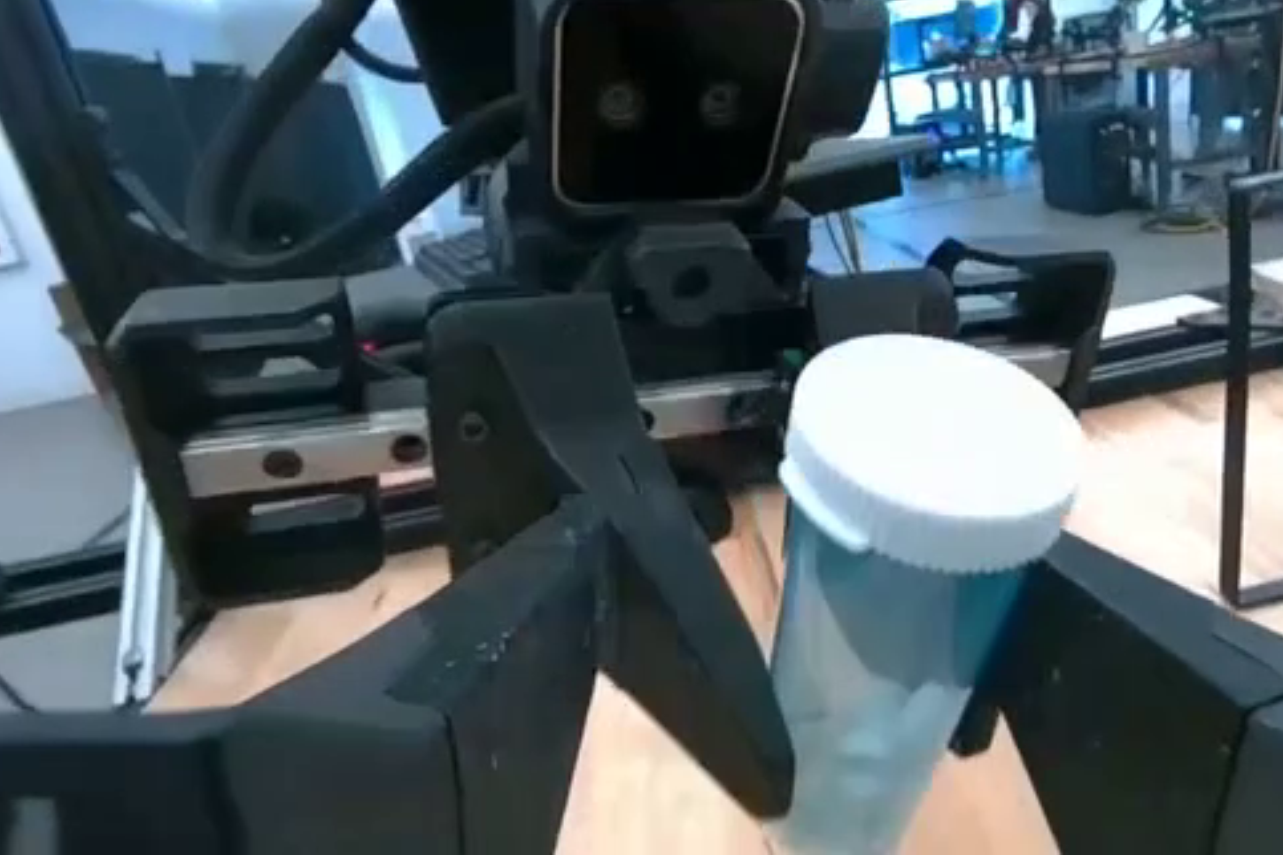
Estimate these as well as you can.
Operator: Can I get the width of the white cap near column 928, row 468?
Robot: 25 mm
